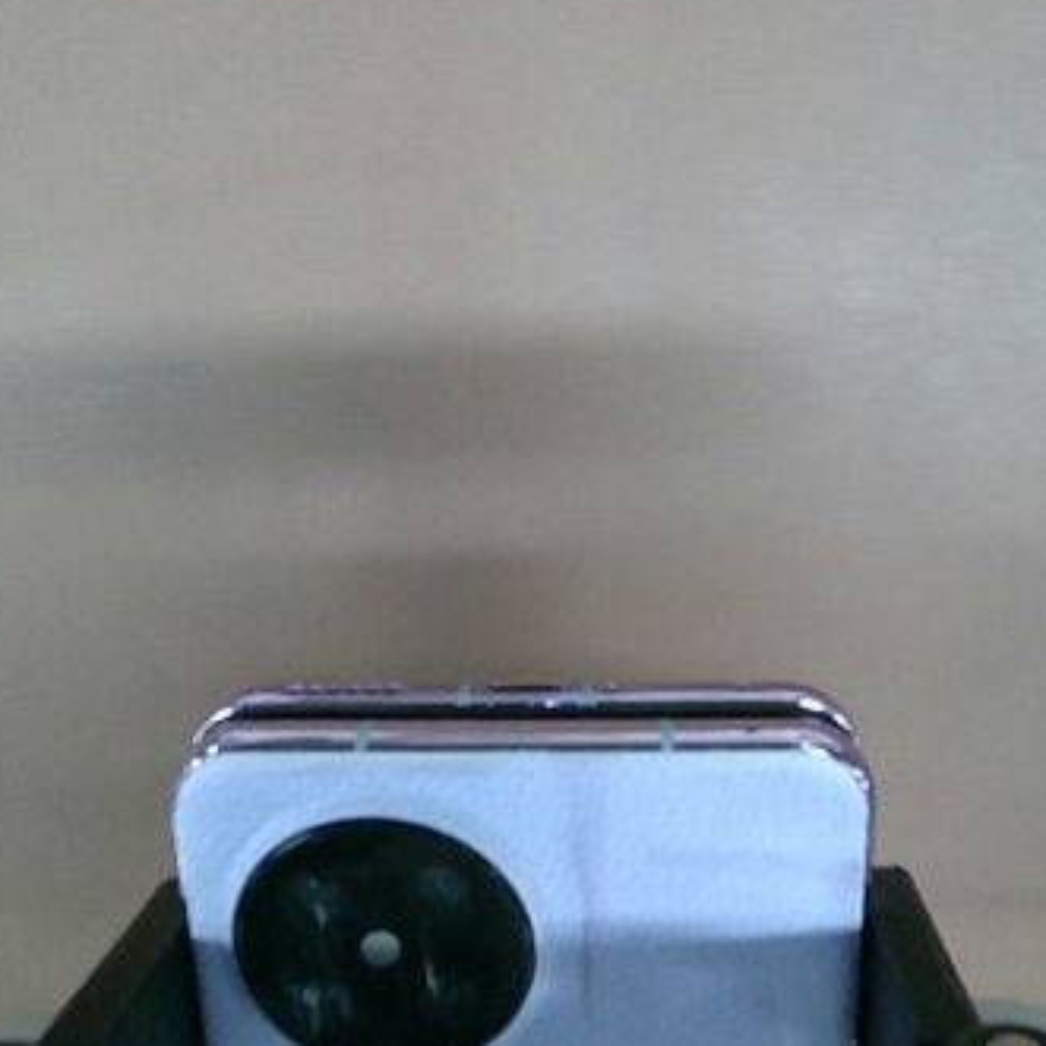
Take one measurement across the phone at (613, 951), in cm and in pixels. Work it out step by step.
True span ≈ 7.1 cm
Endpoints: (197, 951), (857, 951)
Apparent span = 857 − 197 = 660 px
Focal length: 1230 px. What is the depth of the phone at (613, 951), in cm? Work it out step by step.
Depth = focal length × true span ÷ apparent span = 1230 × 7.1 ÷ 660 = 13.2 cm
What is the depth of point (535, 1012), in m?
0.13
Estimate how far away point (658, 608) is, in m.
0.29
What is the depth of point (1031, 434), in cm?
28.1
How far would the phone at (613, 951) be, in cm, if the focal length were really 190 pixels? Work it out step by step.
Depth = focal length × true span ÷ apparent span = 190 × 7.1 ÷ 660 = 2.0 cm
